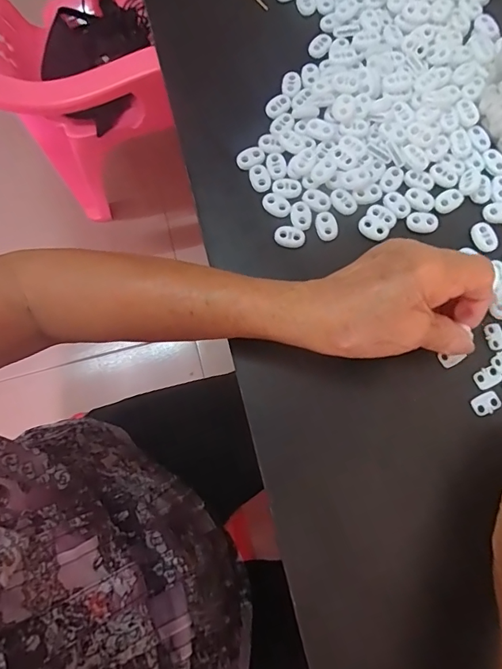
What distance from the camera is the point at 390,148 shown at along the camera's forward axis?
0.344 meters

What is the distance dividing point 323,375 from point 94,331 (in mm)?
164

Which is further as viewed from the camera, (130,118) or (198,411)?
(130,118)

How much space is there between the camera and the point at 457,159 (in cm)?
34.2

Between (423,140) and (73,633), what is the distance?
39.7 cm

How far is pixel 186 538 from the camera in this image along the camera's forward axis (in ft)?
1.293

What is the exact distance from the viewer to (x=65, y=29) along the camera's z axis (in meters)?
0.926

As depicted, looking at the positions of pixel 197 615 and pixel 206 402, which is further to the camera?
pixel 206 402

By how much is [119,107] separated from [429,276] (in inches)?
32.96

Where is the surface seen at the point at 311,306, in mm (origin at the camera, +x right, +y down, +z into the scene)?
(35, -17, 264)

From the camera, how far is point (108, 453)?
0.428 metres

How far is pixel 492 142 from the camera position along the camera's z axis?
1.140 feet

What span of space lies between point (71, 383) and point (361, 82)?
1019 millimetres

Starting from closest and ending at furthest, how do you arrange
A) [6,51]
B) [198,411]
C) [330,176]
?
[330,176]
[198,411]
[6,51]

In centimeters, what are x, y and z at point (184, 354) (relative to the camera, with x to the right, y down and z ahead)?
(-17.5, 4.9, 118.2)

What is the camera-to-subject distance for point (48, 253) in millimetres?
304

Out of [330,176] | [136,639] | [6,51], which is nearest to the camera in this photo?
[136,639]

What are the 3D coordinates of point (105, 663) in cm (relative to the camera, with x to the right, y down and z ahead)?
(-8.2, 18.4, 26.2)

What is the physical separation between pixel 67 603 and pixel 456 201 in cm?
37.2

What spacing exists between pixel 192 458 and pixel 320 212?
1.243 ft

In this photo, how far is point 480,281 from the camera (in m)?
0.260

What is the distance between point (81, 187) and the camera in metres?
1.115

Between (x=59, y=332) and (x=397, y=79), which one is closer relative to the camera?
(x=59, y=332)
